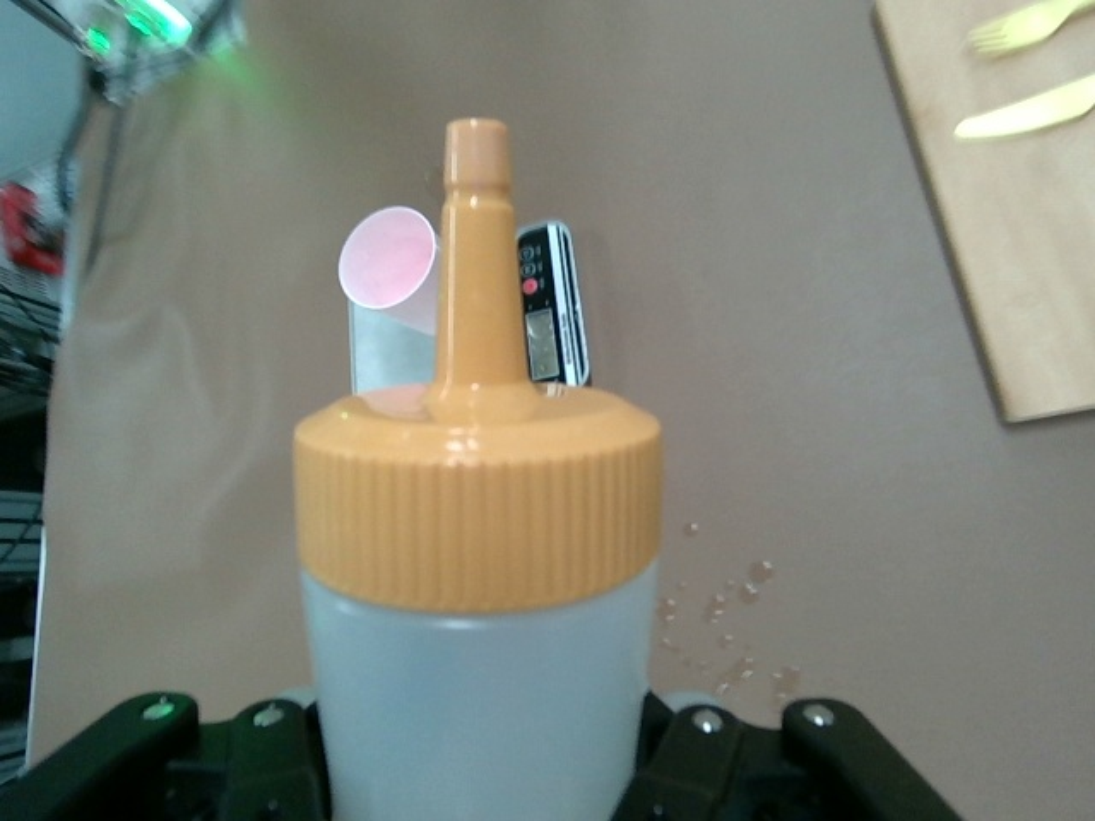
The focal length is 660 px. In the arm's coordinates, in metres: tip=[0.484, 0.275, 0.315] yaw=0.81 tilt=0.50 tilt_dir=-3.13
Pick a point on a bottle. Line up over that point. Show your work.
Bottle: at (481, 505)
Where the gripper would land: (698, 598)
Error right in the image ≈ 0.033 m (as if seen from straight overhead; perspective puts the point's pixel left of the landing spot)
Error up in the image ≈ 0.029 m
Image right, in the arm's axes = (cos(yaw), sin(yaw)) = (cos(0.81), sin(0.81)) = (0.689, 0.724)
Image up, in the arm's axes = (-sin(yaw), cos(yaw)) = (-0.724, 0.689)
Move = error right × image right + error up × image up = 0.033 × (0.689, 0.724) + 0.029 × (-0.724, 0.689) = (0.002, 0.044) m
New position = tip + move = (0.484, 0.275) + (0.002, 0.044) = (0.486, 0.319) m
Distance to move = √(0.002² + 0.044²) = 0.044 m
Lined up already (within 0.02 m)? 0.044 ≥ 0.02, so no
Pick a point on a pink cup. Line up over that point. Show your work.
Pink cup: at (389, 255)
Where the gripper would land: (698, 598)
Error right in the image ≈ -0.178 m
Error up in the image ≈ 0.235 m
Image right, in the arm's axes = (cos(yaw), sin(yaw)) = (cos(0.81), sin(0.81)) = (0.689, 0.724)
Image up, in the arm's axes = (-sin(yaw), cos(yaw)) = (-0.724, 0.689)
Move = error right × image right + error up × image up = -0.178 × (0.689, 0.724) + 0.235 × (-0.724, 0.689) = (-0.293, 0.033) m
New position = tip + move = (0.484, 0.275) + (-0.293, 0.033) = (0.191, 0.308) m
Distance to move = √((-0.293)² + 0.033²) = 0.295 m
Lined up already (within 0.02 m)? 0.295 ≥ 0.02, so no
